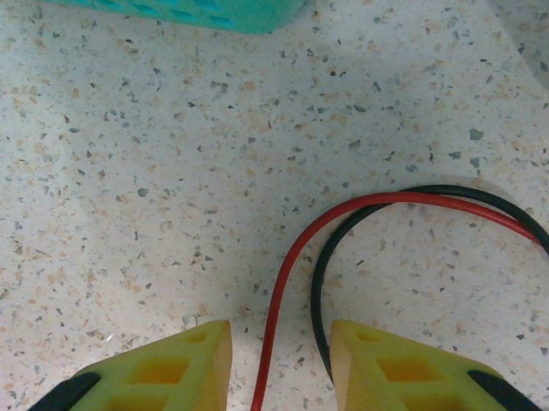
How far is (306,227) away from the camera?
109 millimetres

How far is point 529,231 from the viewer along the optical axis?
10.0 cm

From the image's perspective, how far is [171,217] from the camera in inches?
4.39

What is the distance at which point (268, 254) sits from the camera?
0.110m

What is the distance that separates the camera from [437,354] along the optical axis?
0.225ft

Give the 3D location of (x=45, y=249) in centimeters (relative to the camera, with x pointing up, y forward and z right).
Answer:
(-1.4, 11.4, -7.9)

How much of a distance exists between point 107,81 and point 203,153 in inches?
1.60

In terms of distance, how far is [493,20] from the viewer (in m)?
0.104

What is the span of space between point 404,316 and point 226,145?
0.080m

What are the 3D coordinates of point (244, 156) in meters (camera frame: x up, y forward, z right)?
(0.017, 0.110, -0.010)

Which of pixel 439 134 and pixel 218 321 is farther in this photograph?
pixel 439 134

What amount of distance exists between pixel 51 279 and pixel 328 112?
0.109 meters

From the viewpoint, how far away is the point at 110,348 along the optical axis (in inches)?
4.49

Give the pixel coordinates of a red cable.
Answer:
(291, 258)

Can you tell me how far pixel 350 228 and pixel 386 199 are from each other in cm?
1.4

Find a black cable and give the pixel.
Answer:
[318, 282]

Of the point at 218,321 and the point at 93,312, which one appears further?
the point at 93,312

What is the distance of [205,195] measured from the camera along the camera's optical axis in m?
0.111
